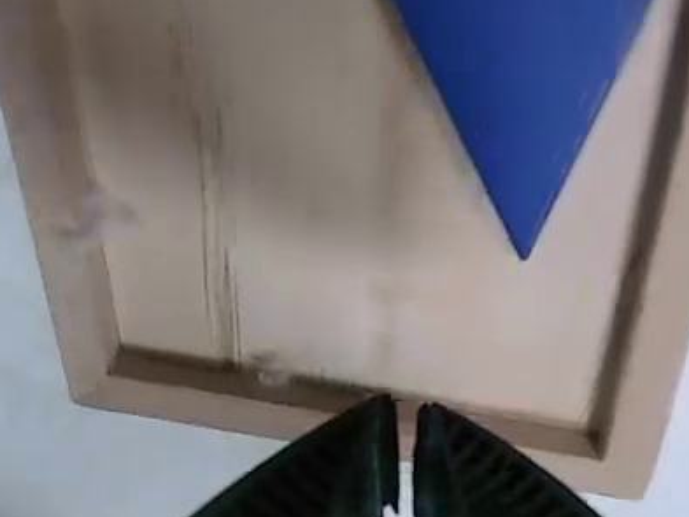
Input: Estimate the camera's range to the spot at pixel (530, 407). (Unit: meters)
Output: Around 0.166m
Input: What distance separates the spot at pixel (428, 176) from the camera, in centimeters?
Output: Around 14.4cm
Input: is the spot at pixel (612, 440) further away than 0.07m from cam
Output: Yes
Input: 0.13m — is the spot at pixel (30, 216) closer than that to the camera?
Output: No
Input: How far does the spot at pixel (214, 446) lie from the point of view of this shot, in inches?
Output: Around 7.7in
